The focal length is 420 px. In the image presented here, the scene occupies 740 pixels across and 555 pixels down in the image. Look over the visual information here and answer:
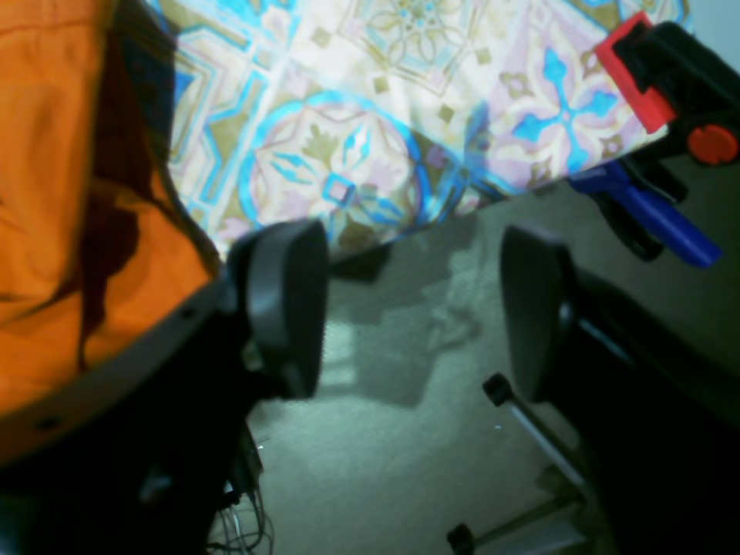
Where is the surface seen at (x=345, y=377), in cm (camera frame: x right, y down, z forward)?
(-5.8, 25.0, 106.4)

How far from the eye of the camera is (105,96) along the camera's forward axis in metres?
0.167

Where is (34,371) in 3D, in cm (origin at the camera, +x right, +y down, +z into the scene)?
(-12.7, 3.6, 17.2)

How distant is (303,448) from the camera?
3.496ft

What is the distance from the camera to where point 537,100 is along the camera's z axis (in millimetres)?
204

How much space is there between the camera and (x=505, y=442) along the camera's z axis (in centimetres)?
113.7

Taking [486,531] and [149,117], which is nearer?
[149,117]

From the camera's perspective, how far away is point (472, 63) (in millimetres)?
199

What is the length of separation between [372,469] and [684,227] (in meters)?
1.004

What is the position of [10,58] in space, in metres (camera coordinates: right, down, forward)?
(-0.117, -0.071, 0.147)

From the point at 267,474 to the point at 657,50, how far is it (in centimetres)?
112.1

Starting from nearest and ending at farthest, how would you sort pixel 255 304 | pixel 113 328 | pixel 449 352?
pixel 255 304 < pixel 113 328 < pixel 449 352

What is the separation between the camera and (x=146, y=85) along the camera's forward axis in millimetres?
185

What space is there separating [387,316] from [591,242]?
571 millimetres

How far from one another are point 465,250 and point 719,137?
874 mm

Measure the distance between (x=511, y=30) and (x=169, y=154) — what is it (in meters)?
0.169

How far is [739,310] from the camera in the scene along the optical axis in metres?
1.193

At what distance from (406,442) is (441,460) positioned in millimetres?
114

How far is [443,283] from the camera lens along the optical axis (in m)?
1.066

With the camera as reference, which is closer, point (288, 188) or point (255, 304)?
point (255, 304)

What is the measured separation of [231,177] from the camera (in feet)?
0.630

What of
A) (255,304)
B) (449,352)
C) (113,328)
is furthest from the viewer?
(449,352)

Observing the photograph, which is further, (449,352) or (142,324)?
(449,352)
